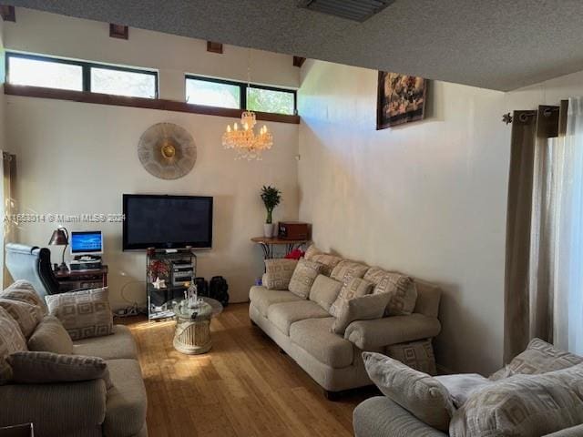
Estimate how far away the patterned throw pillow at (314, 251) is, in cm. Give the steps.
Opposite edges: (303, 258), (320, 248)
Actual size ≈ 24.9 cm
Size in pixels = sqrt((320 - 303)^2 + (258 - 248)^2) = 20 px
Focal length ≈ 390 px
Distance from the camera = focal length * actual size / size in pixels = 390 * 24.9 / 20 = 485.6 cm
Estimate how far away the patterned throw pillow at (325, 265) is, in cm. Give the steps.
Opposite edges: (312, 256), (331, 272)
Actual size ≈ 30.8 cm
Size in pixels = sqrt((331 - 312)^2 + (272 - 256)^2) = 25 px
Distance from the camera = focal length * actual size / size in pixels = 390 * 30.8 / 25 = 480.5 cm
